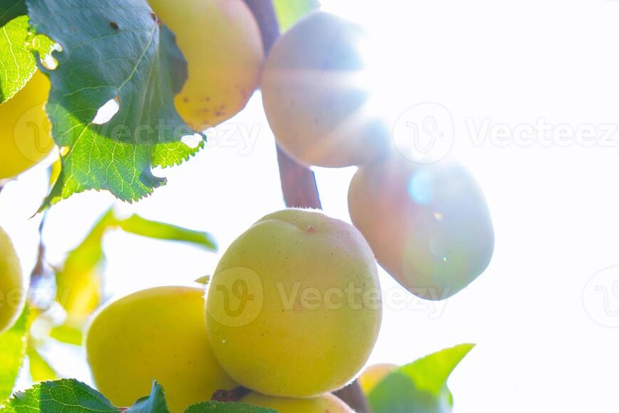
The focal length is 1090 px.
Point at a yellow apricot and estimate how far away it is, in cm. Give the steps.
Position in the image: (294, 304)
Edge pixels: (267, 392), (323, 216)
Apparent span = √((323 - 267)² + (392 - 216)²) = 185 px
True span ≈ 4.9 cm
Distance from the camera = focal length × true span / apparent span = 1090 × 4.9 / 185 = 28.9 cm
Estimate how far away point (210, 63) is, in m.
0.343
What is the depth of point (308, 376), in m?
0.296
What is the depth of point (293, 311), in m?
0.289
